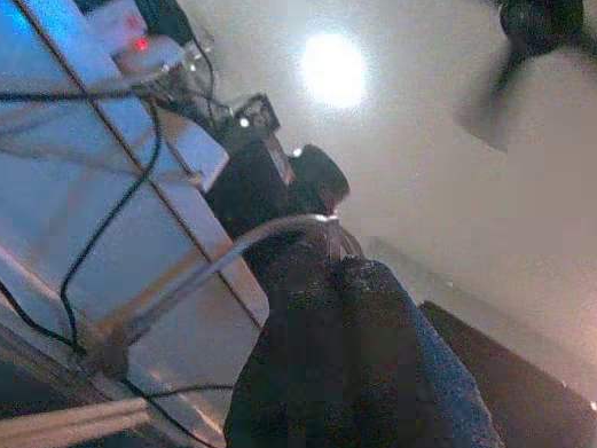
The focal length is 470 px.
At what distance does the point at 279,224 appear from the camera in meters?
0.556

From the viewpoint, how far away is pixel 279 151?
2.449 ft

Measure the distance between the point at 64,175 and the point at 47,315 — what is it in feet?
0.517

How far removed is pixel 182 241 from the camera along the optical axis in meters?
0.570

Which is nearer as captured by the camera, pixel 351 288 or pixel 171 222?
pixel 351 288

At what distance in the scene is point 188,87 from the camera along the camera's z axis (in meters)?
0.522

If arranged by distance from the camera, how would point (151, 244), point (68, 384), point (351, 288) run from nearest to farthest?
point (351, 288)
point (68, 384)
point (151, 244)

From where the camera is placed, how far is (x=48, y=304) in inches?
19.41

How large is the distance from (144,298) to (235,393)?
0.541 meters

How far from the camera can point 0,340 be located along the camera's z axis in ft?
1.327

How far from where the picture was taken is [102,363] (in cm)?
48.8

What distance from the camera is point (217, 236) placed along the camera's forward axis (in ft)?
1.879

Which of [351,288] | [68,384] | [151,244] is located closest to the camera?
[351,288]

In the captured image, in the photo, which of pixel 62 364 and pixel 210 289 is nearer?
pixel 62 364

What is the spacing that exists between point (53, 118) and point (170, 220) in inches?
6.68

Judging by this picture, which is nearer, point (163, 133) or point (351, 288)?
point (351, 288)

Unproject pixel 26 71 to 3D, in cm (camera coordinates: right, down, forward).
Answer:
(-24.3, -13.6, 40.6)

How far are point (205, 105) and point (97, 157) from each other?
13.6cm

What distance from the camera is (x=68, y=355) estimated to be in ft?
1.647

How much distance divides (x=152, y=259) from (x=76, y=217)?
0.106 metres

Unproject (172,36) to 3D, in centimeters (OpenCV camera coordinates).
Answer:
(-13.9, -20.6, 50.5)

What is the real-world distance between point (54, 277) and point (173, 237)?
0.139 meters

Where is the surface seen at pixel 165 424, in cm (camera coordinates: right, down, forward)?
(-18.6, 28.2, 62.8)
